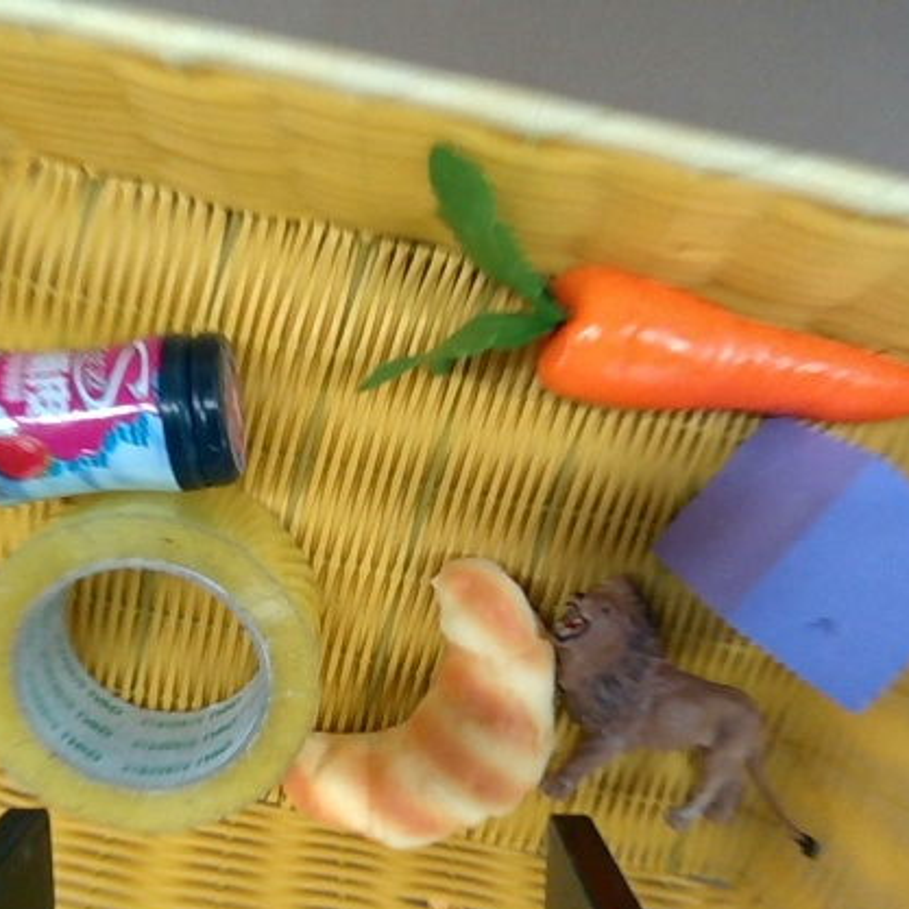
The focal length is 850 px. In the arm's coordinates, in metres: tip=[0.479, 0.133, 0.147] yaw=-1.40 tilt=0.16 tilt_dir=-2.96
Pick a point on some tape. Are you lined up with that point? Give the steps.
Tape: at (123, 764)
Where the gripper would land: (327, 579)
Gap right in the image ~ -0.070 m
Gap up in the image ~ -0.052 m
Image right, in the arm's axes = (cos(yaw), sin(yaw)) = (cos(-1.40), sin(-1.40)) = (0.170, -0.985)
Image up, in the arm's axes = (-sin(yaw), cos(yaw)) = (0.985, 0.170)
Move = gap right * image right + gap up * image up = -0.070 * (0.170, -0.985) + (-0.052) * (0.985, 0.170) = (-0.063, 0.060) m
New position = tip + move = (0.479, 0.133) + (-0.063, 0.060) = (0.416, 0.193) m
Length of the move = sqrt((-0.063)**2 + 0.060**2) = 0.087 m
Lined up (within 0.02 m)? 0.087 >= 0.02, so no
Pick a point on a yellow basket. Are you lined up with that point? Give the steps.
Yellow basket: at (20, 175)
Where the gripper would land: (327, 579)
Gap right in the image ~ -0.094 m
Gap up in the image ~ 0.139 m
Image right, in the arm's axes = (cos(yaw), sin(yaw)) = (cos(-1.40), sin(-1.40)) = (0.170, -0.985)
Image up, in the arm's axes = (-sin(yaw), cos(yaw)) = (0.985, 0.170)
Move = gap right * image right + gap up * image up = -0.094 * (0.170, -0.985) + 0.139 * (0.985, 0.170) = (0.121, 0.116) m
New position = tip + move = (0.479, 0.133) + (0.121, 0.116) = (0.600, 0.249) m
Length of the move = sqrt(0.121**2 + 0.116**2) = 0.168 m
Lined up (within 0.02 m)? 0.168 >= 0.02, so no
